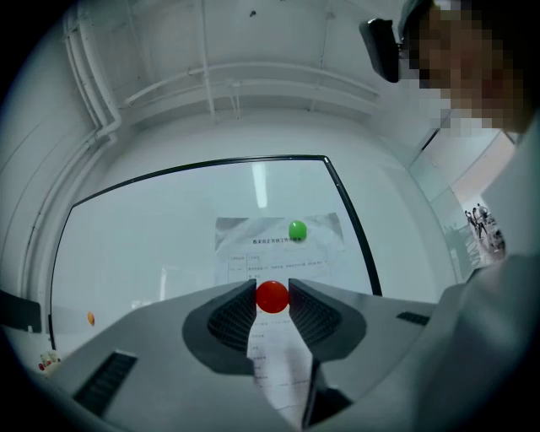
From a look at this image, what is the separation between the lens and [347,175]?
86.5 cm

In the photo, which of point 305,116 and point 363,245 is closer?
point 363,245

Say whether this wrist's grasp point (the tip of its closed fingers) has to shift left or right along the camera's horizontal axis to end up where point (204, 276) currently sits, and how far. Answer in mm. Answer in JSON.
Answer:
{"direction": "left", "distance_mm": 105}

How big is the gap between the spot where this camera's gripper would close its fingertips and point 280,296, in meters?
0.023

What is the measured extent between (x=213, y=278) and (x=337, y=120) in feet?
7.147

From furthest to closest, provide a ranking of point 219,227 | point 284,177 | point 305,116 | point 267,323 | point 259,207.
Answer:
point 305,116 → point 284,177 → point 259,207 → point 219,227 → point 267,323

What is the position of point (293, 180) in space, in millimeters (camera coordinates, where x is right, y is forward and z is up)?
(47, 258, 75)

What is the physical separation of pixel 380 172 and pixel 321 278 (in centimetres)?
131.9

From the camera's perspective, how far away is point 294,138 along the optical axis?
1.043 metres

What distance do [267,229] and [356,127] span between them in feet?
7.007

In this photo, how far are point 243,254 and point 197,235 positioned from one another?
0.282ft

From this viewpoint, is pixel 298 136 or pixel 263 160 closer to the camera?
pixel 263 160

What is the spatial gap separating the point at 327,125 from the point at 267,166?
5.201 feet

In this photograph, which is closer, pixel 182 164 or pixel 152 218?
pixel 152 218

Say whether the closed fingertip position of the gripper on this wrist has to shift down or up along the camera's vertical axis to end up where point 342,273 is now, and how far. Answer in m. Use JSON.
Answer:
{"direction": "down", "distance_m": 0.034}

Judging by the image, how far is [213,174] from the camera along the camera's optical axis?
0.864 feet

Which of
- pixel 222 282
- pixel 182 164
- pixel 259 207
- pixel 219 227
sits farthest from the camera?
pixel 182 164

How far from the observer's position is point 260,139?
100.3 cm

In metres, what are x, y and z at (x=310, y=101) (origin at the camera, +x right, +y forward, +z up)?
(0.558, 1.387, 1.628)

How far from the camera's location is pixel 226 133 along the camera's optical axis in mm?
1039

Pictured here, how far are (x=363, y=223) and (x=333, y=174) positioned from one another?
0.597 metres

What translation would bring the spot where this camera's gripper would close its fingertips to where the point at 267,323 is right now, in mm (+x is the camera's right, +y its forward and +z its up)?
(-11, 30, -88)

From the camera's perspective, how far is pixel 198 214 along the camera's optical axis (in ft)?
0.705

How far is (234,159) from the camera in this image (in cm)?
28.8

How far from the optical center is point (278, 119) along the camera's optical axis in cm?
123.6

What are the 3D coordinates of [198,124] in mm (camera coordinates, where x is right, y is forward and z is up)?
(-821, 1155, 1063)

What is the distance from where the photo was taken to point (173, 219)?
0.209 metres
